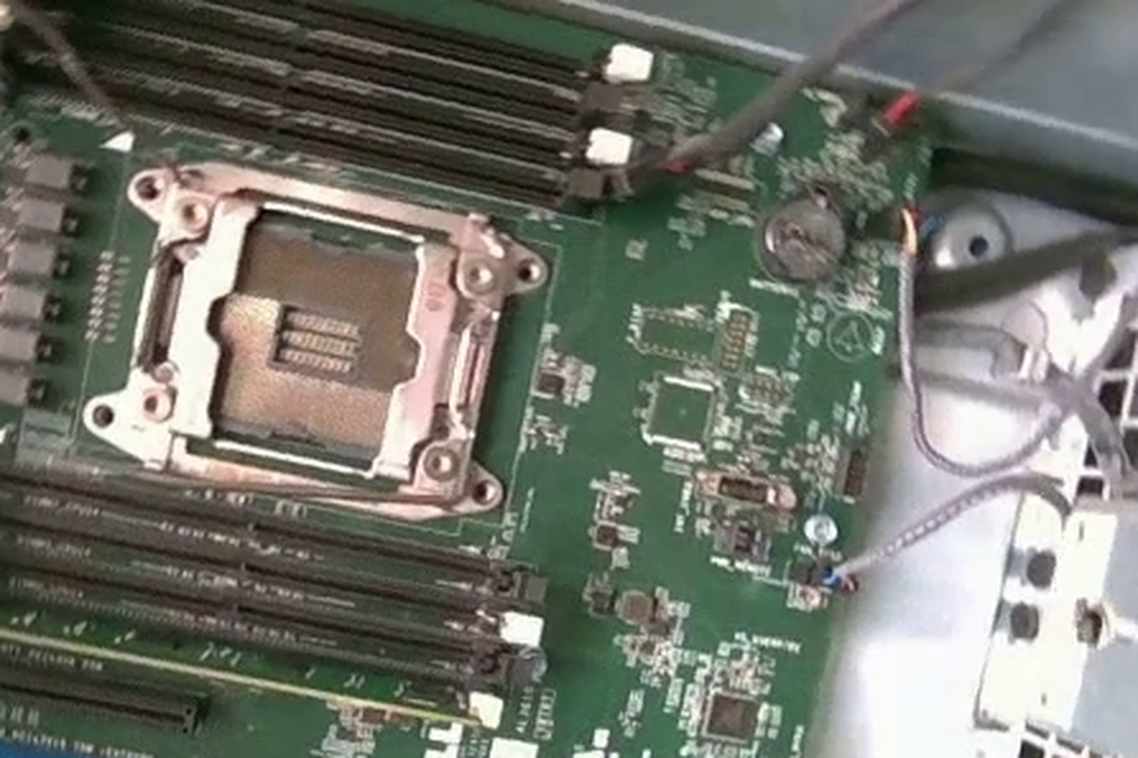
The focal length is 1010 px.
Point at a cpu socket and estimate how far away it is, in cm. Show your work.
Pixel: (317, 320)
Opposite edges: (141, 308), (489, 377)
Apparent size = √((489 - 141)² + (377 - 308)²) = 355 px
Actual size ≈ 8.4 cm
Depth = focal length · actual size / apparent size = 1010 · 8.4 / 355 = 23.9 cm
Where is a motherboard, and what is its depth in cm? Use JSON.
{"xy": [220, 442], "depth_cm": 24.2}
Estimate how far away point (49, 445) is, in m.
0.24
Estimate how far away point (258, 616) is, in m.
0.24
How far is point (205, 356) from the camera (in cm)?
24.0
